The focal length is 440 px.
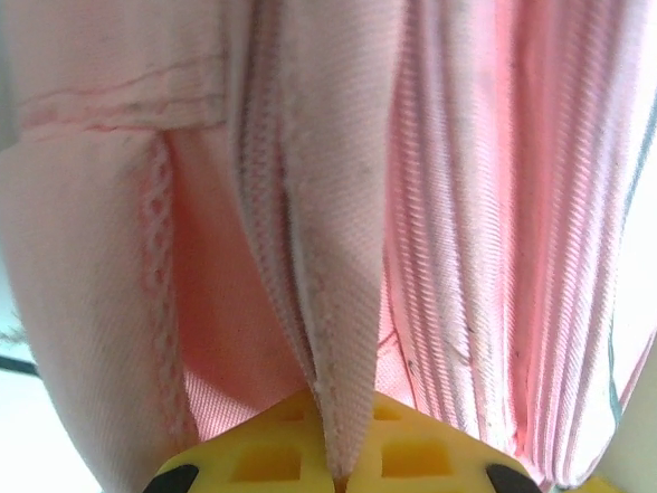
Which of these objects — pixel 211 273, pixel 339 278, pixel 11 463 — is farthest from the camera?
pixel 11 463

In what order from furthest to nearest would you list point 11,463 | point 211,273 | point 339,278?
1. point 11,463
2. point 211,273
3. point 339,278

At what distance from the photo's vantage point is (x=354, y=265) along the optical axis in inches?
2.64

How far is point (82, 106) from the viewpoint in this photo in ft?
0.27

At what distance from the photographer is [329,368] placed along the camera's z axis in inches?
2.69

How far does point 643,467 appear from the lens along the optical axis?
0.65 m

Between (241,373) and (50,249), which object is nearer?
(50,249)

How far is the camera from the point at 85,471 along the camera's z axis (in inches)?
5.70

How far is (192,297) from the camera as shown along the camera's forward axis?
3.62 inches

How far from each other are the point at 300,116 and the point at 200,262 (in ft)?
0.13

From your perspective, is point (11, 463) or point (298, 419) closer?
point (298, 419)

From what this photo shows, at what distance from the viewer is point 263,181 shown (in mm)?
70

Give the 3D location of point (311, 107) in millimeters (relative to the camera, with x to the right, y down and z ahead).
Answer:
(-3, -20, 64)

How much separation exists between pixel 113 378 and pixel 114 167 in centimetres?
3.7

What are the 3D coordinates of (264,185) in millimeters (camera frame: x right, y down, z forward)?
(-10, -10, 70)

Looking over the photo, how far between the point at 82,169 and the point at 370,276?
0.05 meters

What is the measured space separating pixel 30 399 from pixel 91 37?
0.11m

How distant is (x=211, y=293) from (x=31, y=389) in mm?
82

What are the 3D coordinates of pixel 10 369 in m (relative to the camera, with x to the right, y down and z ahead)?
(-0.092, 0.036, 0.126)

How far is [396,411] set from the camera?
0.08 m

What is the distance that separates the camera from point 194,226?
8.7 cm

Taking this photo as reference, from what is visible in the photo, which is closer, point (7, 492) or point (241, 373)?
point (241, 373)
